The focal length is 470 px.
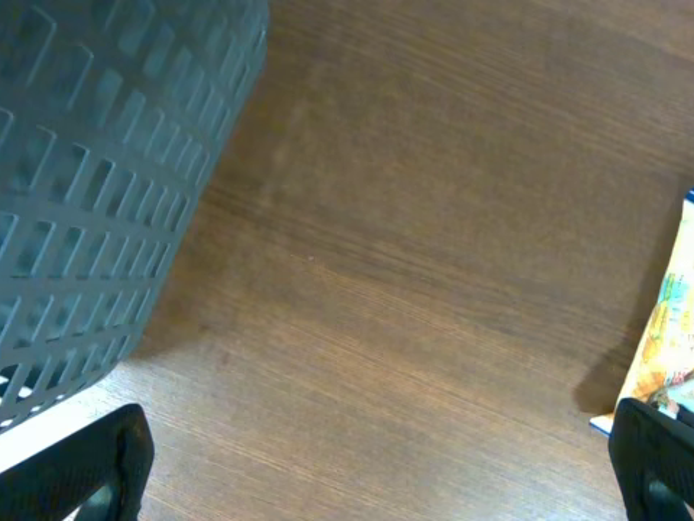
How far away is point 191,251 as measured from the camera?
0.40m

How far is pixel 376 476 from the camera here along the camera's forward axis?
37.6cm

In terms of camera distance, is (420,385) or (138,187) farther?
(420,385)

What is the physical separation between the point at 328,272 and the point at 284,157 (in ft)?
0.35

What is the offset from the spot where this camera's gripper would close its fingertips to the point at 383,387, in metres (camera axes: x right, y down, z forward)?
(0.024, 0.069, 0.286)

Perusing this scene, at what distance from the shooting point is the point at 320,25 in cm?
41.0

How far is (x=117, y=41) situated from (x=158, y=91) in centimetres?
5.2

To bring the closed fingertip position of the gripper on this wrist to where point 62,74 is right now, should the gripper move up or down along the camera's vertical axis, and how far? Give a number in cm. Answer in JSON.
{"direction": "up", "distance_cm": 10.3}

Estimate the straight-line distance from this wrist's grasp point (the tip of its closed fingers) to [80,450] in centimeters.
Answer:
5.2

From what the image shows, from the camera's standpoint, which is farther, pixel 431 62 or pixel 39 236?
pixel 431 62

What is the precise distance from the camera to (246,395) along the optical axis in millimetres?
390

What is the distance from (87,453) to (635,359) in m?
0.40

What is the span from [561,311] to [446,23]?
26.4 centimetres

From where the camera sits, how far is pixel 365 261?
39.0cm

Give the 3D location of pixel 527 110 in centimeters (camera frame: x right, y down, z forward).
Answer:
(15.3, -12.7, 38.8)

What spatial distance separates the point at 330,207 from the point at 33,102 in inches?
9.51

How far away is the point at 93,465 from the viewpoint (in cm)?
8.0

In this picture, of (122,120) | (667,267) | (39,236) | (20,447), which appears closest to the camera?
(39,236)

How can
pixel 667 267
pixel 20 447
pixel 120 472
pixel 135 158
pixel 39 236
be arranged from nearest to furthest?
pixel 120 472
pixel 39 236
pixel 135 158
pixel 667 267
pixel 20 447

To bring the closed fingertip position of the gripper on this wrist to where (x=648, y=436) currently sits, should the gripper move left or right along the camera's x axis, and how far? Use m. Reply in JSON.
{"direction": "right", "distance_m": 0.047}

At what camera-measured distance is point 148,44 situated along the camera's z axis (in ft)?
0.74

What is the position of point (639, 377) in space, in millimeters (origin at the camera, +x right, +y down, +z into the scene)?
(234, 93, 355)

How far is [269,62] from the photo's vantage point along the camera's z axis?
41.1cm

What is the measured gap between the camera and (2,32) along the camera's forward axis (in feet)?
0.49

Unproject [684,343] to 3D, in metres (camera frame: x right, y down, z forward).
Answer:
(0.266, 0.066, 0.347)

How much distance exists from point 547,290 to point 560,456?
134mm
